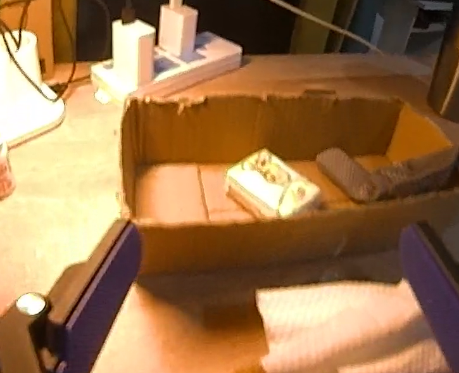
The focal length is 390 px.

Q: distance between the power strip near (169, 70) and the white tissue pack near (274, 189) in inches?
8.1 inches

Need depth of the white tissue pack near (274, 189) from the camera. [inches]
11.6 inches

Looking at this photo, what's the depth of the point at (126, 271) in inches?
4.2 inches

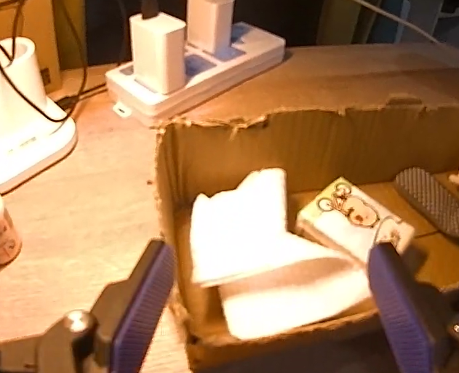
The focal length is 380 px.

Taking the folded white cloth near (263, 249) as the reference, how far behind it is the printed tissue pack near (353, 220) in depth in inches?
1.2 inches

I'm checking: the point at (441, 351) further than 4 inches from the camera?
No

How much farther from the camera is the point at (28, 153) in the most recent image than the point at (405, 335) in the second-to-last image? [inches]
3.0 inches

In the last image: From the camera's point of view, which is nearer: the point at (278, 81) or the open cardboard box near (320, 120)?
The open cardboard box near (320, 120)

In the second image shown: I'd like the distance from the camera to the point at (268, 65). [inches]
15.3 inches

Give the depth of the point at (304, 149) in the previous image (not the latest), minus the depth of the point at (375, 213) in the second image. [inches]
5.3 inches

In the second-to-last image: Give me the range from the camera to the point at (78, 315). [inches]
3.2 inches

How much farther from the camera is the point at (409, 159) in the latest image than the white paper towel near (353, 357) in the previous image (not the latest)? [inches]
3.4 inches

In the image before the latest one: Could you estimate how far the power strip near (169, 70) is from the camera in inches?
16.4 inches

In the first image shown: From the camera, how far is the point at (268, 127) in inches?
13.1 inches

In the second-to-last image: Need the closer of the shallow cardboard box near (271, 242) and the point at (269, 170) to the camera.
The shallow cardboard box near (271, 242)

